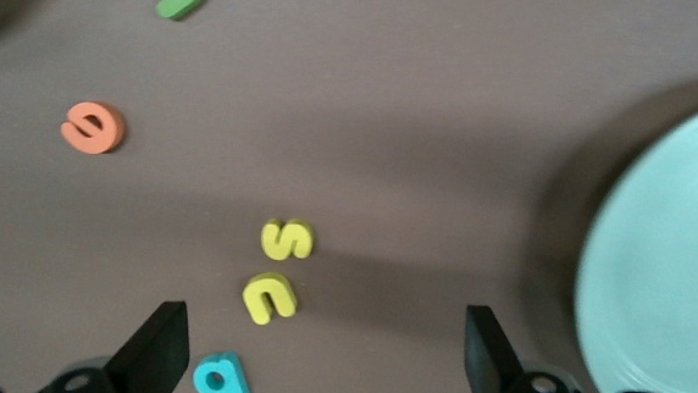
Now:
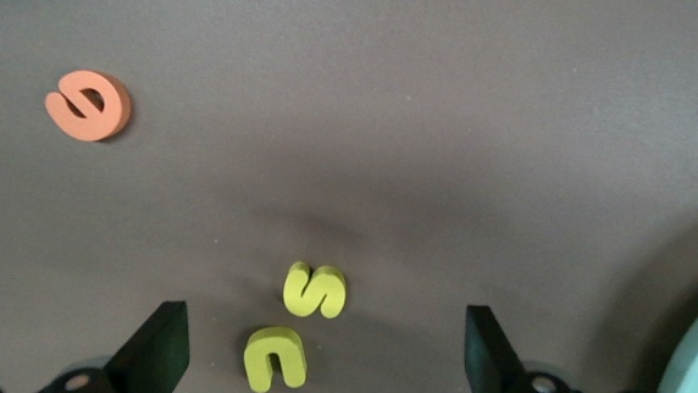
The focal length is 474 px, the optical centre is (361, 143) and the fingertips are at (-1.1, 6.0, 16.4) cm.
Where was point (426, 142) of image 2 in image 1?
[351, 107]
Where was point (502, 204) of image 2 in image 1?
[424, 147]
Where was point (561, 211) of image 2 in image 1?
[474, 148]
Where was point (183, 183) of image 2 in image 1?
[172, 174]
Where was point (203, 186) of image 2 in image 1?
[187, 173]
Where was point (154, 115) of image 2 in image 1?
[141, 126]
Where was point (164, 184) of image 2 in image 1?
[158, 178]
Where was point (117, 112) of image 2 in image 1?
[113, 129]
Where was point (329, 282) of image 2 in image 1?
[296, 231]
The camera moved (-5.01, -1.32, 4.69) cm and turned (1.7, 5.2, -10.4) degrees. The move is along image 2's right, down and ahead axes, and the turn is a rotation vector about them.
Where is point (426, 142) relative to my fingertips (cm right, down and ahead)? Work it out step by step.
In image 1: (351, 107)
Lens distortion: small
With the camera's turn undone = (351, 107) rotated by (-1.7, -5.2, 10.4) degrees = (313, 116)
Shift in x = 313 − 426 = -113 px
Pixels from centre = 313 − 361 = -48 px
Depth = (focal length × move right − pixels from centre × move ahead) ÷ shift = (474 × (-5.01) − (-48) × 4.69) ÷ (-113) = (-2374.74 − (-225.12)) ÷ (-113) = -2149.62 ÷ (-113) = 19.0 cm
Right of the camera = (x − centre x) × depth ÷ focal length = (426 − 361) × 19.0 ÷ 474 = 2.6 cm
Down from the camera = (y − centre y) × depth ÷ focal length = (142 − 143) × 19.0 ÷ 474 = 0.0 cm
Offset = (right, down, depth) − fingertips = (2.6, 0.0, 19.0) − (-1.1, 6.0, 16.4) = (3.7, -6.0, 2.6) cm
Is that point where the fingertips would close? no
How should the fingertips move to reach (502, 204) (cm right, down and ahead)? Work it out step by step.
In image 1: (424, 147)
Lens distortion: small
With the camera's turn undone = (424, 147) rotated by (-1.7, -5.2, 10.4) degrees = (378, 168)
Shift in x = 378 − 502 = -124 px
Pixels from centre = 378 − 361 = 17 px
Depth = (focal length × move right − pixels from centre × move ahead) ÷ shift = (474 × (-5.01) − 17 × 4.69) ÷ (-124) = (-2374.74 − 79.73) ÷ (-124) = -2454.47 ÷ (-124) = 19.8 cm
Right of the camera = (x − centre x) × depth ÷ focal length = (502 − 361) × 19.8 ÷ 474 = 5.9 cm
Down from the camera = (y − centre y) × depth ÷ focal length = (204 − 143) × 19.8 ÷ 474 = 2.5 cm
Offset = (right, down, depth) − fingertips = (5.9, 2.5, 19.8) − (-1.1, 6.0, 16.4) = (7.0, -3.5, 3.4) cm
Is that point where the fingertips would close? no
